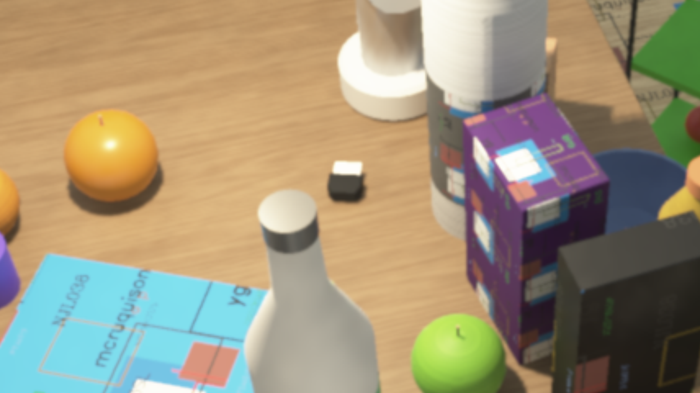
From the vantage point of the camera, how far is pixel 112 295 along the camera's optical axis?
42.73 inches

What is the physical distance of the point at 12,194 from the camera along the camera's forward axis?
112.5 cm

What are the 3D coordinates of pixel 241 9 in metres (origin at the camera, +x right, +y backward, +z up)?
(-0.100, -1.322, 0.173)

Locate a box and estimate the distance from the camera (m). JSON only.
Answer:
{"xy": [628, 334], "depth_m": 0.868}

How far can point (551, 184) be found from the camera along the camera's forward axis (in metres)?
0.912

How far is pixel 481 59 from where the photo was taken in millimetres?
964

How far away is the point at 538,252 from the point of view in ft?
3.070

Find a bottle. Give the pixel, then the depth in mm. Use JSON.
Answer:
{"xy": [478, 27], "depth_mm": 943}

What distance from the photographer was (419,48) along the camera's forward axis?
118.5cm

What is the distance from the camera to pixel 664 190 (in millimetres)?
1102

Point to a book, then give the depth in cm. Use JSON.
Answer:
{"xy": [128, 362], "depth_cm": 104.1}

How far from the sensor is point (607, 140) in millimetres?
1172
